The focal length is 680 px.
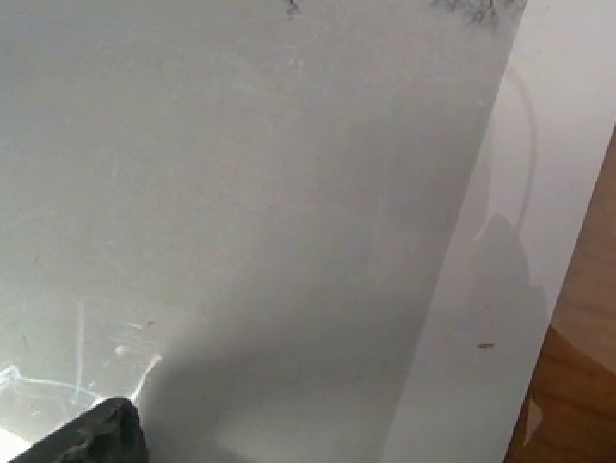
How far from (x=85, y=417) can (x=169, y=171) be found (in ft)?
0.116

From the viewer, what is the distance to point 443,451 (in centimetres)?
9.6

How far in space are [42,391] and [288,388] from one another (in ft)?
0.126

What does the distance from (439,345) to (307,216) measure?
26mm

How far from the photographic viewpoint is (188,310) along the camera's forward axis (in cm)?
10.2

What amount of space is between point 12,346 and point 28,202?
22mm

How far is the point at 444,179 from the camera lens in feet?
0.305

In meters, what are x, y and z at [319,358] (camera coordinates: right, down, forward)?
(0.002, 0.018, 0.099)

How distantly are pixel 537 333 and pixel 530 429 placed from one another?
14 millimetres

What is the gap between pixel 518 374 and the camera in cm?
9.3

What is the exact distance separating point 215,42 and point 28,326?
0.052 meters

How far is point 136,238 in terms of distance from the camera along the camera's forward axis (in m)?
0.103

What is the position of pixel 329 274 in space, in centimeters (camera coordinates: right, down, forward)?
(0.3, 0.6, 9.7)

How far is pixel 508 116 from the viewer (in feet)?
0.297

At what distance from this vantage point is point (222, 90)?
0.098 meters

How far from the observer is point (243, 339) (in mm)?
101

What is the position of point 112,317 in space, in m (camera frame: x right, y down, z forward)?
(-0.029, 0.013, 0.105)

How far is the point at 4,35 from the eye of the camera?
0.342 feet
